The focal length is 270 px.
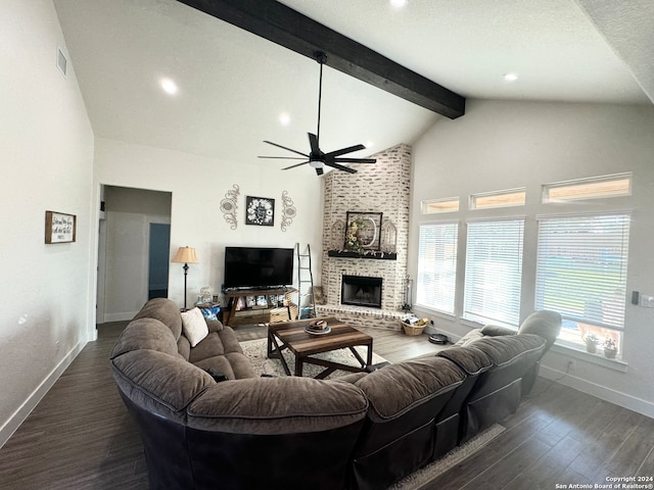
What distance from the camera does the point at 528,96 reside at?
356cm

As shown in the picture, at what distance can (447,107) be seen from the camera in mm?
4215

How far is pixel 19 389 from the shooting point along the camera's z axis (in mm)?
2275

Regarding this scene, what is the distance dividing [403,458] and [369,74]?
375 centimetres

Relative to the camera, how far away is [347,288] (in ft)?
19.6

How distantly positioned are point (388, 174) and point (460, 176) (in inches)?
57.1

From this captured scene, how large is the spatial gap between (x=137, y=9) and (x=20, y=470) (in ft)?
12.9

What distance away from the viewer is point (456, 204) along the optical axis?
187 inches

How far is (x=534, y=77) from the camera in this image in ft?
9.94

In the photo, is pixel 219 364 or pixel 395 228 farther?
pixel 395 228

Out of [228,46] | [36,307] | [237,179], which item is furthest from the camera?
[237,179]

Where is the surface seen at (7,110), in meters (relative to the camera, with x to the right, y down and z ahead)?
(-2.35, -0.99, 2.00)

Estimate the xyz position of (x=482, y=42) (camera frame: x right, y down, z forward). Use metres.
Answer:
(1.51, -1.96, 2.63)

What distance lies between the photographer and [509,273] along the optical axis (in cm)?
395

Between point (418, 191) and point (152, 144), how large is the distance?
191 inches

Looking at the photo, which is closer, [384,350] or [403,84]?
[403,84]

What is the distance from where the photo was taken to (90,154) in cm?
401

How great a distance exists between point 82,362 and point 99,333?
1209 millimetres

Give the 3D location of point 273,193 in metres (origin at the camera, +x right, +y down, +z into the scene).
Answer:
(-1.13, -1.08, 5.71)

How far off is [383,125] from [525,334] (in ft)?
12.6

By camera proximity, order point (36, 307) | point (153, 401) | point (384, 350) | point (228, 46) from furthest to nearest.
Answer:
point (384, 350) > point (228, 46) > point (36, 307) > point (153, 401)

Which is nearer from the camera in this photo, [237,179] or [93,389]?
[93,389]

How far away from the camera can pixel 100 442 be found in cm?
211
